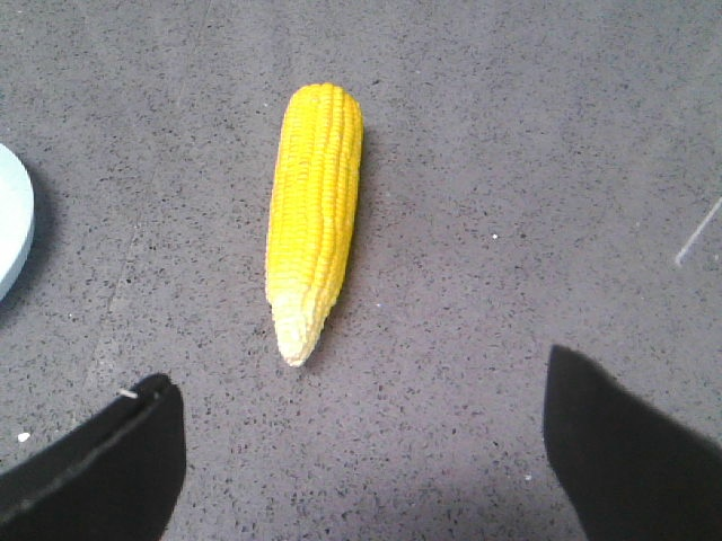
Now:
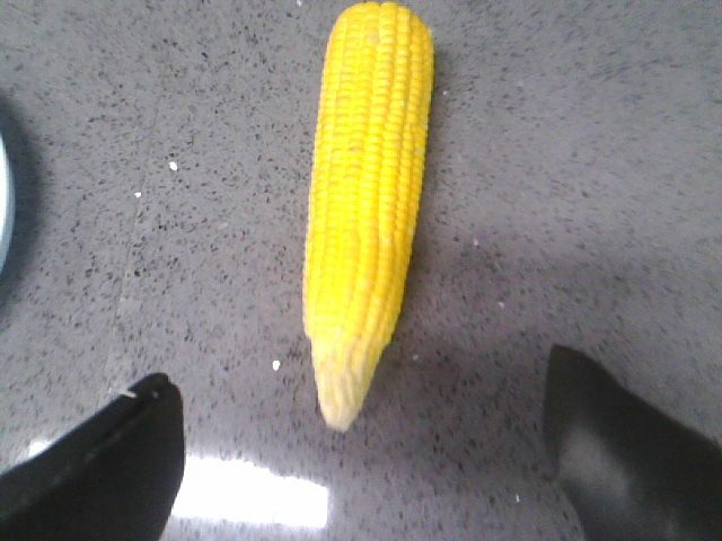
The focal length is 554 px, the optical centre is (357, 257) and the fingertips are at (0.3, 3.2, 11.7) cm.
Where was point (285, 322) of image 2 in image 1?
[252, 309]
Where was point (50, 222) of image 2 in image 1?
[60, 248]
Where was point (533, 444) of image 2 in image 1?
[461, 388]
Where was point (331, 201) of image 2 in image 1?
[286, 197]
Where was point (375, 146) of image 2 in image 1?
[319, 161]
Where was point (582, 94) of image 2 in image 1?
[477, 152]
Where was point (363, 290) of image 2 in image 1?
[312, 252]
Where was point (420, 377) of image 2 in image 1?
[364, 343]
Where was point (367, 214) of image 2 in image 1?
[313, 202]
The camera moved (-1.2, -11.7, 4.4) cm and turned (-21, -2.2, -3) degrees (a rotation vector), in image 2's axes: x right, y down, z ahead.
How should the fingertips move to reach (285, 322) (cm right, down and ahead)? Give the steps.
In image 1: (252, 309)
Lens distortion: small
Corrected for the turn = (252, 309) rotated by (21, 2.2, 3) degrees = (274, 97)
Parallax in y = 97 - 322 = -225 px
Pixels from centre = 97 - 257 = -160 px
Depth = (focal length * move down - pixels from centre * move ahead) / parallax = (554 * (-11.7) - (-160) * 4.4) / (-225) = (-6481.8 - (-704)) / (-225) = -5777.8 / (-225) = 25.7 cm
Right of the camera = (x - centre x) * depth / focal length = (285 - 357) * 25.7 / 554 = -3.3 cm
Down from the camera = (y - centre y) * depth / focal length = (322 - 257) * 25.7 / 554 = 3.0 cm
From the fingertips = (right, down, depth) - fingertips = (-3.3, 3.0, 25.7) - (0.3, 3.2, 11.7) = (-3.6, -0.2, 14.0) cm
Between the fingers? no
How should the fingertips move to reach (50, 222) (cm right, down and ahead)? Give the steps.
In image 1: (60, 248)
Lens distortion: small
Corrected for the turn = (60, 248) rotated by (21, 2.2, 3) degrees = (70, 20)
Parallax in y = 20 - 222 = -202 px
Pixels from centre = 20 - 257 = -237 px
Depth = (focal length * move down - pixels from centre * move ahead) / parallax = (554 * (-11.7) - (-237) * 4.4) / (-202) = (-6481.8 - (-1042.8)) / (-202) = -5439 / (-202) = 26.9 cm
Right of the camera: about -14.7 cm
Down from the camera: about -1.7 cm
From the fingertips = (right, down, depth) - fingertips = (-14.7, -1.7, 26.9) - (0.3, 3.2, 11.7) = (-15.0, -4.9, 15.2) cm
Between the fingers? no
